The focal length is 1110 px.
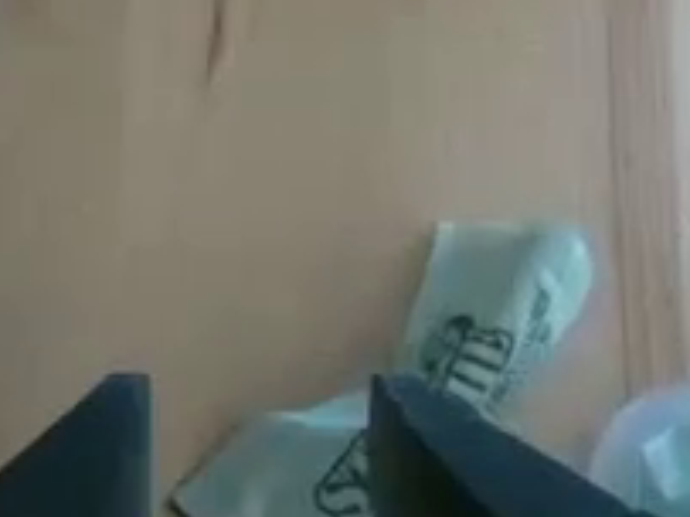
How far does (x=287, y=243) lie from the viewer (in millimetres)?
143

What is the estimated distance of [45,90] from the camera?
134 mm

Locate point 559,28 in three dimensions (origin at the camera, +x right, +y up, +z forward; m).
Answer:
(0.032, 0.035, 0.174)

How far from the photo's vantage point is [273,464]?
134 millimetres

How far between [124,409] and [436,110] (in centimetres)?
7.9

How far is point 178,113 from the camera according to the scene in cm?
14.1

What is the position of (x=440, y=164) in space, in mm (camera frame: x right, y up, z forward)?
(13, 13, 157)

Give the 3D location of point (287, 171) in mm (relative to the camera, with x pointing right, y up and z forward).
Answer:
(-8, 11, 146)

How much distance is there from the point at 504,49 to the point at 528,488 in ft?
0.314

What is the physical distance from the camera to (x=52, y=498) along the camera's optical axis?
7.6cm

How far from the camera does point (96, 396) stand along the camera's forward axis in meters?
0.099

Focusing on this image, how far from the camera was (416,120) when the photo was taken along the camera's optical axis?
0.157 meters

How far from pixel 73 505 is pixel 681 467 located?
0.090m

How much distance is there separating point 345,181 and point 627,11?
0.199 feet

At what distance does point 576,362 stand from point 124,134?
0.069 meters

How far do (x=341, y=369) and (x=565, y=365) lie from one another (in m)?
0.034

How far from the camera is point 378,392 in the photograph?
0.362 ft

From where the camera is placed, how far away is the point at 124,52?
14.0 cm
